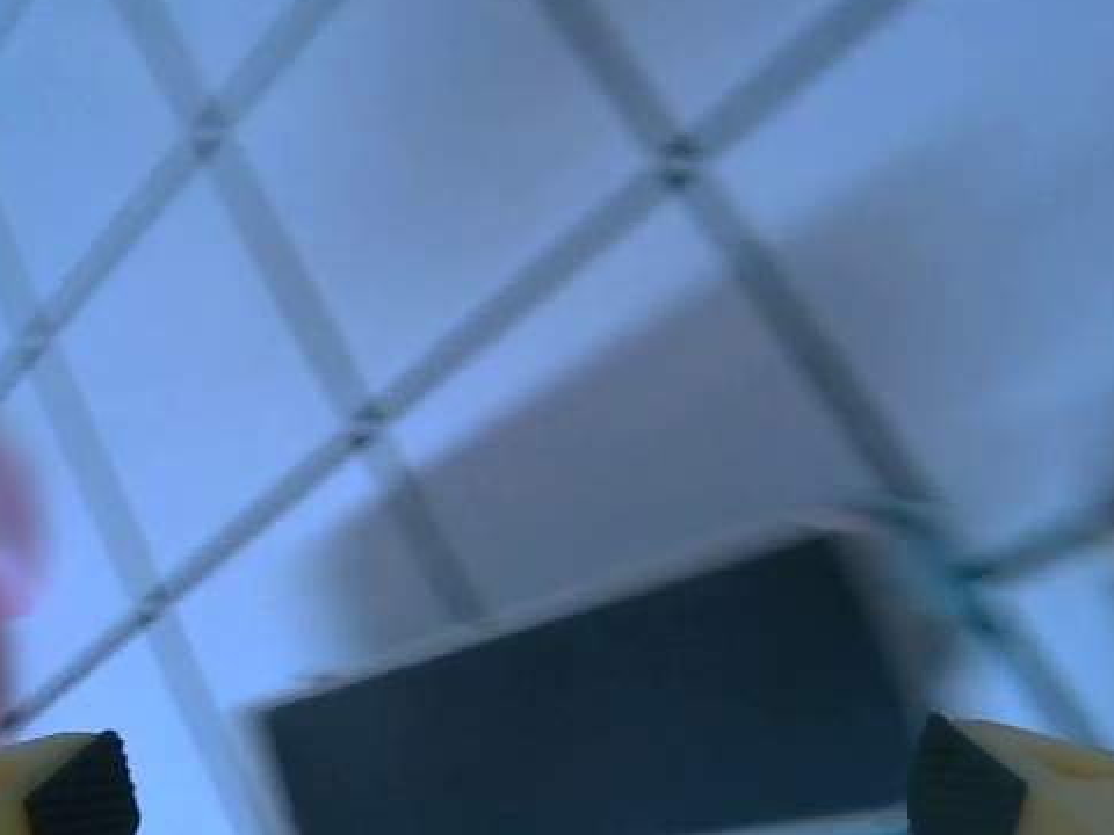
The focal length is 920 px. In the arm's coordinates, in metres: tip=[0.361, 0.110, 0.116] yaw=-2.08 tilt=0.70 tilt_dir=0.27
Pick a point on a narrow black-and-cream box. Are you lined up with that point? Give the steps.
Narrow black-and-cream box: pixel (592, 720)
Spot straight below the gripper: (678, 678)
Error right in the image ≈ -0.015 m
Error up in the image ≈ -0.008 m
Image right, in the arm's axes = (cos(yaw), sin(yaw)) = (cos(-2.08), sin(-2.08)) = (-0.487, -0.873)
Image up, in the arm's axes = (-sin(yaw), cos(yaw)) = (0.873, -0.487)
Move = error right × image right + error up × image up = -0.015 × (-0.487, -0.873) + (-0.008) × (0.873, -0.487) = (0.000, 0.017) m
New position = tip + move = (0.361, 0.110) + (0.000, 0.017) = (0.361, 0.127) m
Distance to move = √(0.000² + 0.017²) = 0.017 m
Lined up (within 0.02 m)? 0.017 < 0.02, so yes
